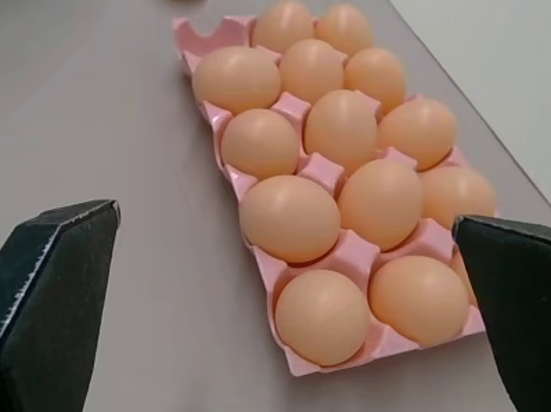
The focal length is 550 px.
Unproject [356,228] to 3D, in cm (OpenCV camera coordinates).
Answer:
(3.7, 1.0, 25.6)

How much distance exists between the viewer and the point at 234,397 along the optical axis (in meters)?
0.221

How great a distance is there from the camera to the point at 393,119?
30.4cm

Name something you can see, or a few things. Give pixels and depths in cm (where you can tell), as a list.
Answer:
- egg carton (305, 367): 21.2 cm
- corner cup (211, 39)

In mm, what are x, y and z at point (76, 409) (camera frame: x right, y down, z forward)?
(-28, 29, 77)

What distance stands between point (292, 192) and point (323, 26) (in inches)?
6.36

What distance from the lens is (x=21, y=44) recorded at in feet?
1.058

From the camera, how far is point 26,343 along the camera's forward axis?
0.061 m

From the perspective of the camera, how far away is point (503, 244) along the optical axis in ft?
0.286

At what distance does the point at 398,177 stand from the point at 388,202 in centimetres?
1.4

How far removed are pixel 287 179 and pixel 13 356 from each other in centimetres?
19.3

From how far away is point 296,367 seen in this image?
8.27 inches

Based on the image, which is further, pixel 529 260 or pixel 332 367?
pixel 332 367

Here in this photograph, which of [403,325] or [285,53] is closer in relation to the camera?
[403,325]

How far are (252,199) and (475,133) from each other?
0.206 meters

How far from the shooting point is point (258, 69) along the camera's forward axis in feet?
0.969

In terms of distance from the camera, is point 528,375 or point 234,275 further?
point 234,275

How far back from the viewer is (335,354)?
214 millimetres
